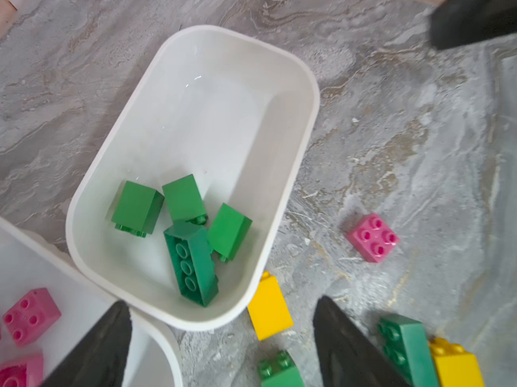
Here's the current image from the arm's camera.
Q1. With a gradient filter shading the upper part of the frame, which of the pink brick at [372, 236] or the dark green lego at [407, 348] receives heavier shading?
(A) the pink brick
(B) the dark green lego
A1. (A) the pink brick

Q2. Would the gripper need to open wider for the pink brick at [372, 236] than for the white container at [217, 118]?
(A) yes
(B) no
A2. (B) no

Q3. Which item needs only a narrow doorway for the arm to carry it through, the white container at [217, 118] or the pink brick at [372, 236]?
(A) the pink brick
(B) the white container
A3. (A) the pink brick

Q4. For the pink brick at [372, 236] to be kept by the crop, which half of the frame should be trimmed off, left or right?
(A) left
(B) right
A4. (A) left

